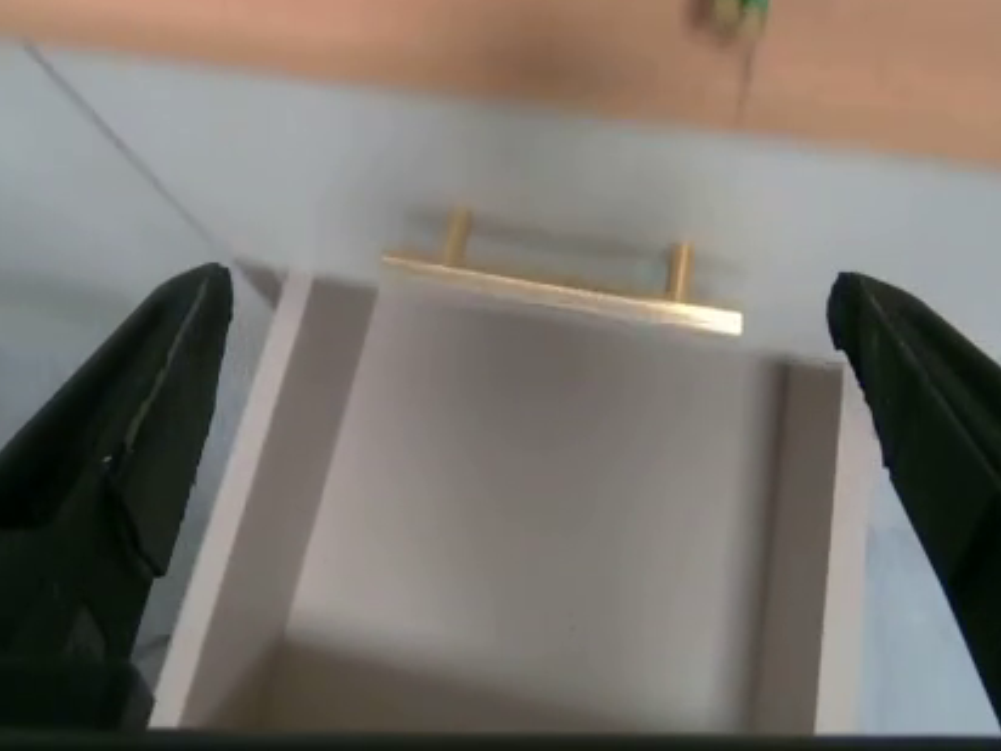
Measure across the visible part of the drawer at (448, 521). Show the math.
True span ≈ 33.3 cm
Edge pixels: (218, 499), (864, 561)
Span in pixels = sqrt((864 - 218)^2 + (561 - 499)^2) = 649 px
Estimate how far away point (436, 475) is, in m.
0.569
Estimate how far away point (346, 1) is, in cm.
23.6
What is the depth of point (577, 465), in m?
0.557
